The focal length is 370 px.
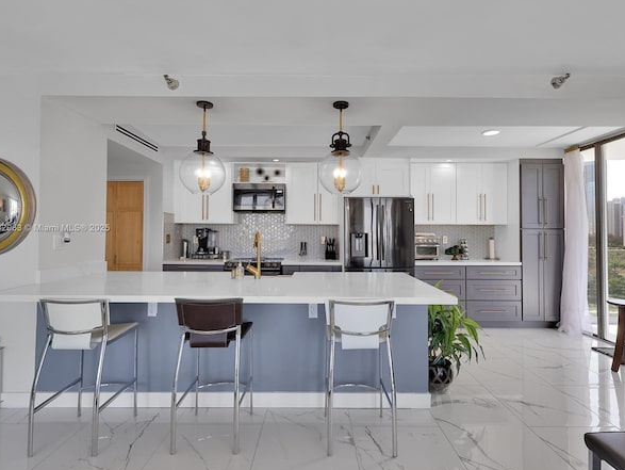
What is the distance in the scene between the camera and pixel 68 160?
2962 millimetres

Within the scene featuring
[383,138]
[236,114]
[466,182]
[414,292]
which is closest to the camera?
[414,292]

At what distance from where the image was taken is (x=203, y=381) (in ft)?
9.25

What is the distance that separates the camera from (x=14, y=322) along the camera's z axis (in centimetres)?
273

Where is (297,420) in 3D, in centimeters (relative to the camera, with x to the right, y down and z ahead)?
(-10, 128, 261)

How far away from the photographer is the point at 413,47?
226 centimetres

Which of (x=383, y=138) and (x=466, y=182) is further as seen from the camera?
(x=466, y=182)

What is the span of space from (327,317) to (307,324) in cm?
58

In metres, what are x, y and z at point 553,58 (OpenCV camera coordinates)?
(1.54, -1.13, 2.37)

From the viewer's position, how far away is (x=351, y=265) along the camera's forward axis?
196 inches

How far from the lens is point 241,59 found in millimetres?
2437

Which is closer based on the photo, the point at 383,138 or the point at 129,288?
the point at 129,288

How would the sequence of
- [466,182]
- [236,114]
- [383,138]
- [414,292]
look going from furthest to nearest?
1. [466,182]
2. [383,138]
3. [236,114]
4. [414,292]

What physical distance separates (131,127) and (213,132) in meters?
0.89

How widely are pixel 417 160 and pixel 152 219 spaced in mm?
3801

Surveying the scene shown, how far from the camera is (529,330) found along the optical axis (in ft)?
16.5

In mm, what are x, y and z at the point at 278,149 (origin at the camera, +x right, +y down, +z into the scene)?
(-478, -1202, 5248)

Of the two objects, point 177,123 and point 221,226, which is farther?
point 221,226

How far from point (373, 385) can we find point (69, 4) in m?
2.97

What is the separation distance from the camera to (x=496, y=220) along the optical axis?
539cm

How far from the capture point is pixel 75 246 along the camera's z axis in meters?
3.05

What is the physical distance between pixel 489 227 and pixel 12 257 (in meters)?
5.77

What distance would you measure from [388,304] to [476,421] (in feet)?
3.89
